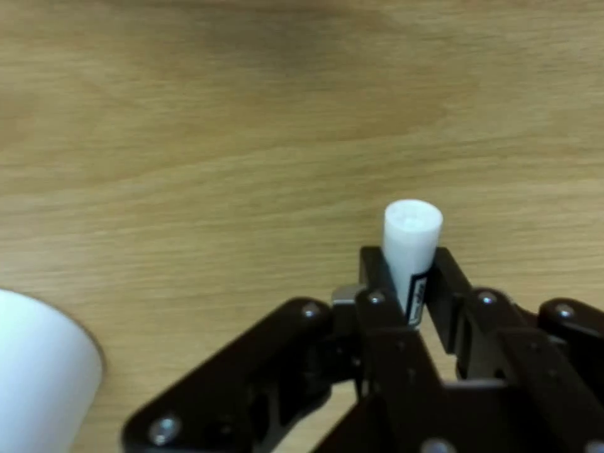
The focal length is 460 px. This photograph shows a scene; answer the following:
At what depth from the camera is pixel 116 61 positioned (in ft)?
0.53

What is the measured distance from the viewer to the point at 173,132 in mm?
174

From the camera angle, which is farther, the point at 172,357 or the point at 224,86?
the point at 172,357

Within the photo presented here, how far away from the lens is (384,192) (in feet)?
0.61

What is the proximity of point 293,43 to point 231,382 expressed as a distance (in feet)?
0.36

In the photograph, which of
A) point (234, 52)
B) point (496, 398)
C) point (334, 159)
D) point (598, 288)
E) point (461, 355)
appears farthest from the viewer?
point (598, 288)

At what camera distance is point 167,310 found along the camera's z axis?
22.9 cm

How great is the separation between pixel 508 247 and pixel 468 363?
0.09 metres

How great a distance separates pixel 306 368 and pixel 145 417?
0.04 metres

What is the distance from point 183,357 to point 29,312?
7.5 centimetres

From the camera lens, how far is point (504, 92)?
159mm

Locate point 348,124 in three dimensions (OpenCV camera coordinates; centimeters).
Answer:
(1.7, -3.7, 16.9)

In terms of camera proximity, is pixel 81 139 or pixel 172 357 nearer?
pixel 81 139

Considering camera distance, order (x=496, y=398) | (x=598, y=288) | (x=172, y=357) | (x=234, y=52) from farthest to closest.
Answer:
(x=172, y=357), (x=598, y=288), (x=234, y=52), (x=496, y=398)

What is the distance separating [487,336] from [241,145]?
11.1 centimetres

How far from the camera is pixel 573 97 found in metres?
0.16

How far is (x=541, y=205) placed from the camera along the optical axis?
0.607 feet

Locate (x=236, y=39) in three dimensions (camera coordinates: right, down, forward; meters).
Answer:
(-0.022, -0.062, 0.154)

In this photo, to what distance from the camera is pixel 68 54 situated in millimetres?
160

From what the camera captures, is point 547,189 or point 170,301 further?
point 170,301

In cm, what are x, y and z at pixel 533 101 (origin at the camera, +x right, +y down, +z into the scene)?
(8.2, -4.4, 16.1)

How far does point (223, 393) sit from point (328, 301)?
13.2cm

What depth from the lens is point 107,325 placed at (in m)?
0.24
